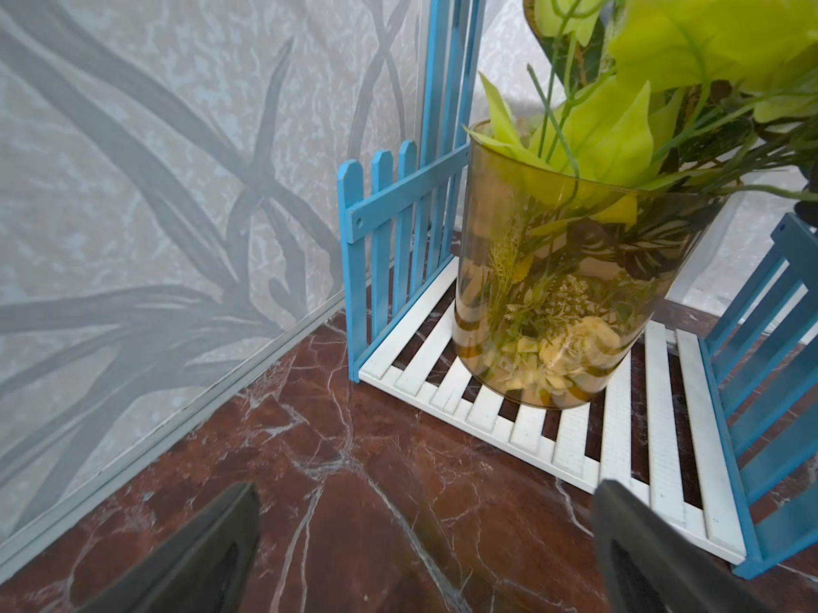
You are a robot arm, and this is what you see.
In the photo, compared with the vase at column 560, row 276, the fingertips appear lower.
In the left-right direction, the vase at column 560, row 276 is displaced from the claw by 0.08 metres right.
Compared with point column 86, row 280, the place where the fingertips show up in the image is lower.
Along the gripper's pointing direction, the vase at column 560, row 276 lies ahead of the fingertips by 0.13 metres.
